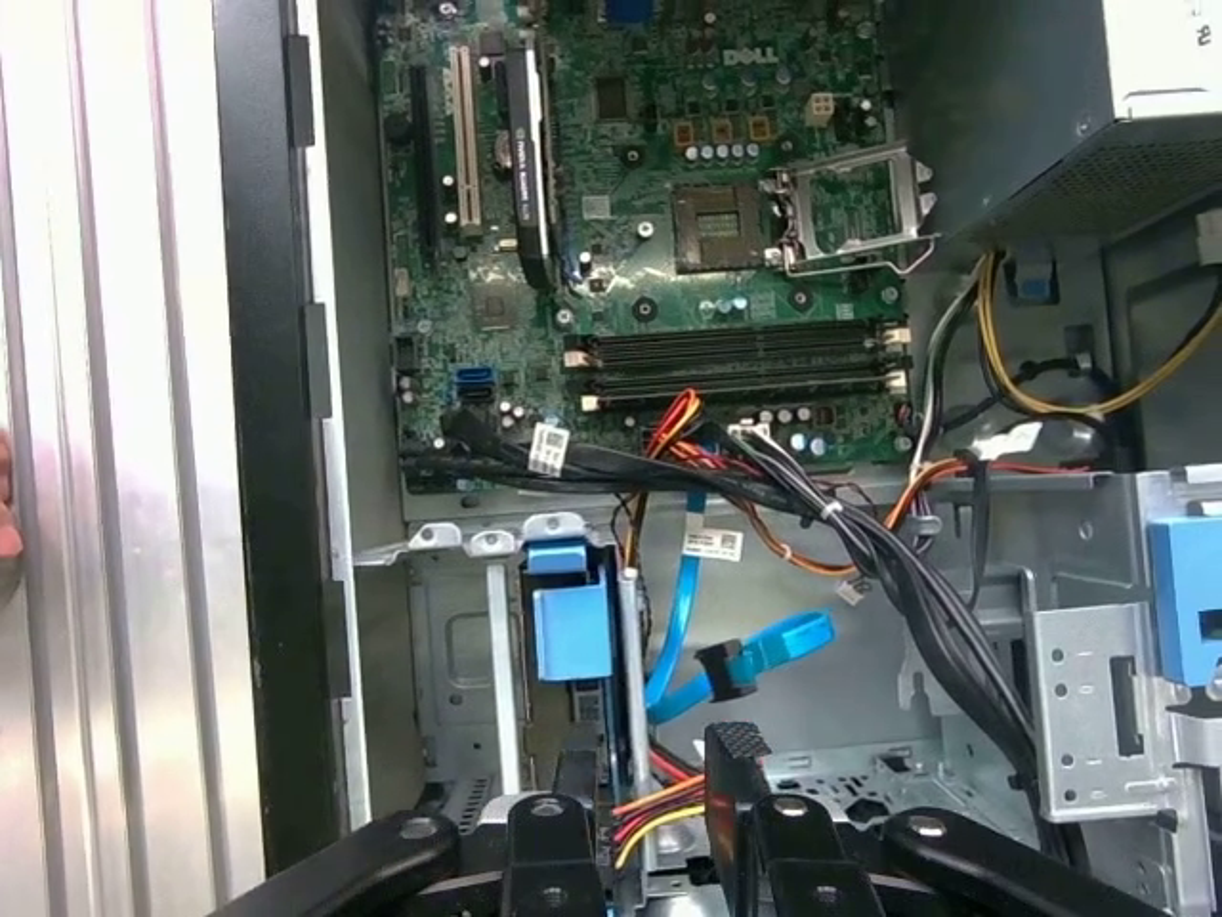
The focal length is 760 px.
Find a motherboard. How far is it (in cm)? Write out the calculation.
Position in the image: (608, 186)
Edges: (390, 234), (902, 234)
Size in pixels = 902 - 390 = 512 px
Physical size ≈ 24.1 cm
Distance from the camera = focal length · physical size / size in pixels = 760 · 24.1 / 512 = 35.8 cm
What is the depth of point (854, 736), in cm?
37.2
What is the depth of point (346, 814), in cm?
20.2
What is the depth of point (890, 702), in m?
0.373
